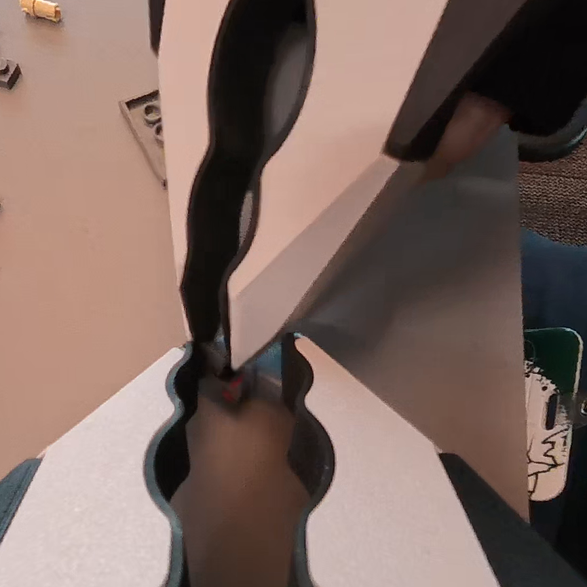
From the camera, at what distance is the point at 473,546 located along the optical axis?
0.242 ft

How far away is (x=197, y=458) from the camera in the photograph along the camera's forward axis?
0.140 meters

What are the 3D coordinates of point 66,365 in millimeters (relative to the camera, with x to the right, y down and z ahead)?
(-64, 22, 146)

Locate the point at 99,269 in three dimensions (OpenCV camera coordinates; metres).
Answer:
(-0.058, -0.005, 0.160)

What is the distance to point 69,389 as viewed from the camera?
143 millimetres

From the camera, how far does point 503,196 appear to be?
18.9cm

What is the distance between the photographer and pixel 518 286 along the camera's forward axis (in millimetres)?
176

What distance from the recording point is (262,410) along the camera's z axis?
0.148 meters

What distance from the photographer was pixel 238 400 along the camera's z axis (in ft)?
0.486

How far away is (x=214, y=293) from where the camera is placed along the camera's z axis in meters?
0.136

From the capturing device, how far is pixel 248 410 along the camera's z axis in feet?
0.484

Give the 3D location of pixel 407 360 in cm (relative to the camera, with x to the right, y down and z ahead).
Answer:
(3.2, 2.2, 16.1)
